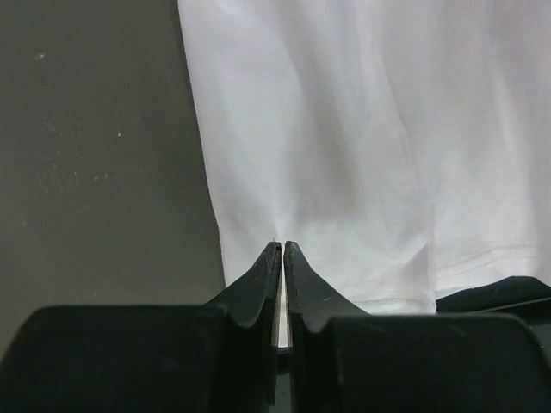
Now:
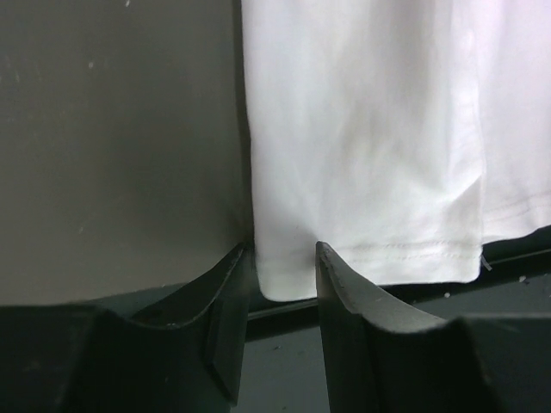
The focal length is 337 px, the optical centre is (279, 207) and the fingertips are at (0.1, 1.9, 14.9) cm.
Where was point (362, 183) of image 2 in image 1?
[317, 253]
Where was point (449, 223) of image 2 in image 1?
[404, 283]
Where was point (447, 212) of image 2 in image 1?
[401, 274]
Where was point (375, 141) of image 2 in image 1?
[321, 221]
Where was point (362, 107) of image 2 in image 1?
[306, 196]
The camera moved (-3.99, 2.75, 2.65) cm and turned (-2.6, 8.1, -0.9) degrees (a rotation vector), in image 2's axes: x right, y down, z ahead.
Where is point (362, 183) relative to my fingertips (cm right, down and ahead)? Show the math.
In image 1: (317, 253)
Lens distortion: small
Corrected for the turn = (317, 253) rotated by (2.6, -8.1, 0.9) degrees = (269, 237)
Disparity in x = 269 - 362 = -93 px
Pixels from centre = 269 - 279 = -10 px
Depth = (focal length * move right - pixels from centre * move ahead) / disparity = (337 * (-3.99) - (-10) * 2.65) / (-93) = (-1344.63 - (-26.5)) / (-93) = -1318.13 / (-93) = 14.2 cm
Right of the camera = (x - centre x) * depth / focal length = (362 - 279) * 14.2 / 337 = 3.5 cm
Down from the camera = (y - centre y) * depth / focal length = (183 - 207) * 14.2 / 337 = -1.0 cm
Offset = (right, down, depth) - fingertips = (3.5, -1.0, 14.2) - (0.1, 1.9, 14.9) = (3.4, -2.9, -0.7) cm
Would closing now pinch that exact spot? no
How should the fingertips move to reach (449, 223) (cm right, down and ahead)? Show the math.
In image 1: (404, 283)
Lens distortion: small
Corrected for the turn = (404, 283) rotated by (2.6, -8.1, 0.9) degrees = (350, 266)
Disparity in x = 350 - 449 = -99 px
Pixels from centre = 350 - 279 = 71 px
Depth = (focal length * move right - pixels from centre * move ahead) / disparity = (337 * (-3.99) - 71 * 2.65) / (-99) = (-1344.63 - 188.15) / (-99) = -1532.78 / (-99) = 15.5 cm
Right of the camera = (x - centre x) * depth / focal length = (449 - 279) * 15.5 / 337 = 7.8 cm
Down from the camera = (y - centre y) * depth / focal length = (223 - 207) * 15.5 / 337 = 0.7 cm
Offset = (right, down, depth) - fingertips = (7.8, 0.7, 15.5) - (0.1, 1.9, 14.9) = (7.7, -1.2, 0.6) cm
Would closing now pinch that exact spot? no
